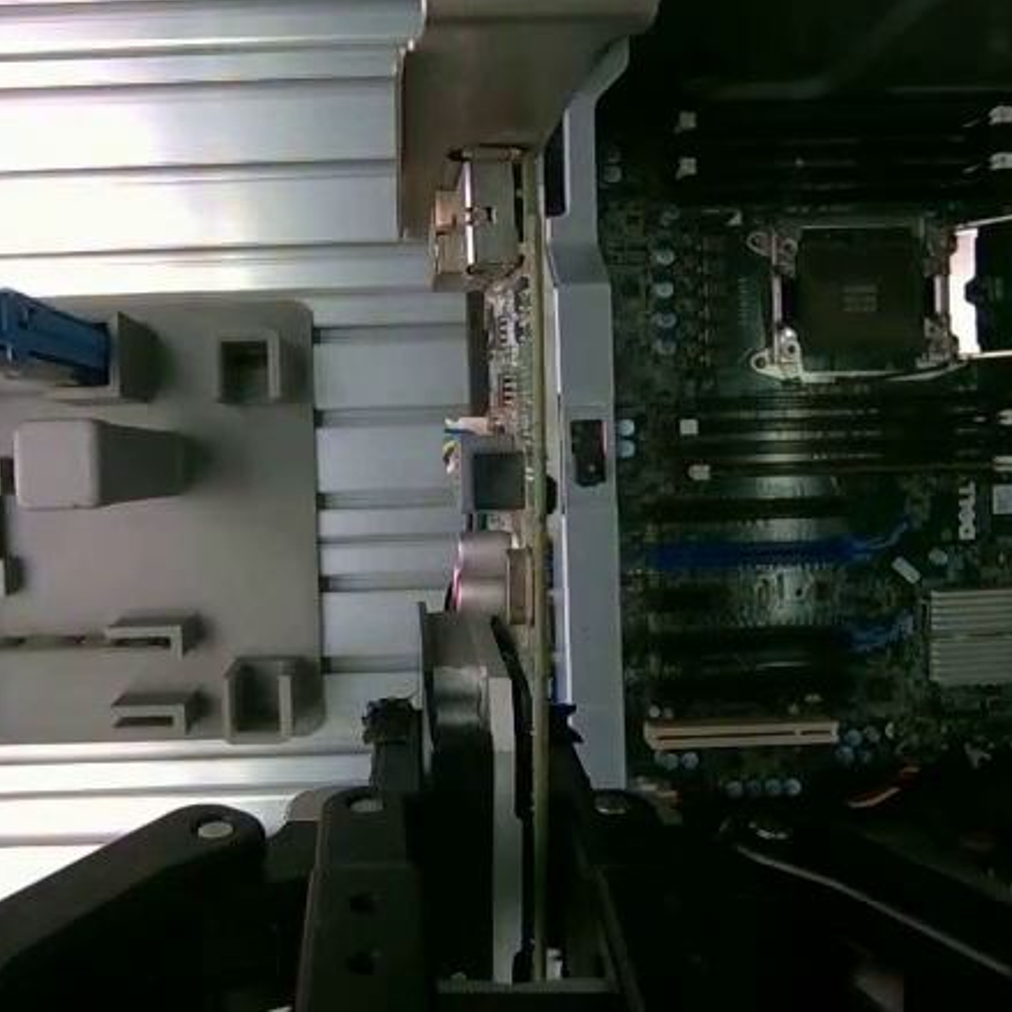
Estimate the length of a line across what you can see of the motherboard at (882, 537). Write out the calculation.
Real span ≈ 30.7 cm
Edges: (879, 112), (885, 794)
Span in the image = √((885 − 879)² + (794 − 112)²) = 682 px
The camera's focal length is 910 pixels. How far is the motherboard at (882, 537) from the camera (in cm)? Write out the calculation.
Depth = focal length × real span / span in the image = 910 × 30.7 / 682 = 41.0 cm
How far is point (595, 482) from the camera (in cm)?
26.8
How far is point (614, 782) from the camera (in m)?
0.268
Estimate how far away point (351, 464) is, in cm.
43.9
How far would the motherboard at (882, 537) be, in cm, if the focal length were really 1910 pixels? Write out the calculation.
Depth = focal length × real span / span in the image = 1910 × 30.7 / 682 = 86.0 cm
